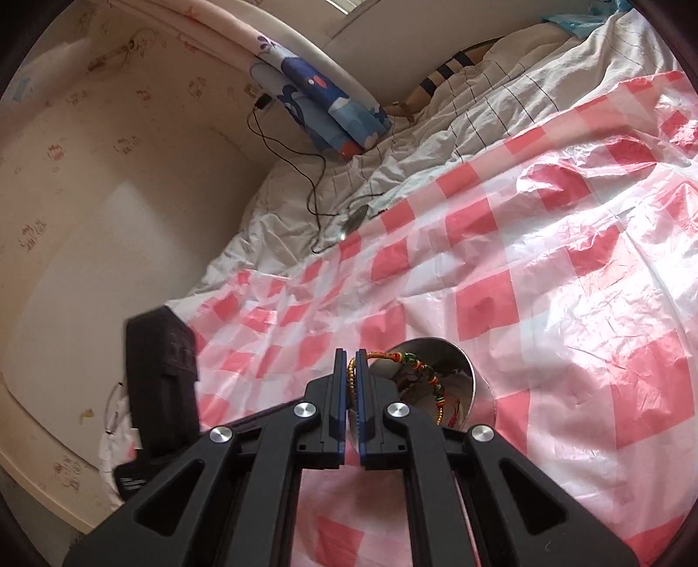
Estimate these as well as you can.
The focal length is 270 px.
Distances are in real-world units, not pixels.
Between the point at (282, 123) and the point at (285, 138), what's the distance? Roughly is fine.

~6 centimetres

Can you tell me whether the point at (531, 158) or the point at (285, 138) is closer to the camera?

the point at (531, 158)

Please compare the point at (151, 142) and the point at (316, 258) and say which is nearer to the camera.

the point at (316, 258)

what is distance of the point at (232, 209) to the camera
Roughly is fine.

~94 centimetres

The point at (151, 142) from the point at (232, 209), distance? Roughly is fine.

~49 centimetres

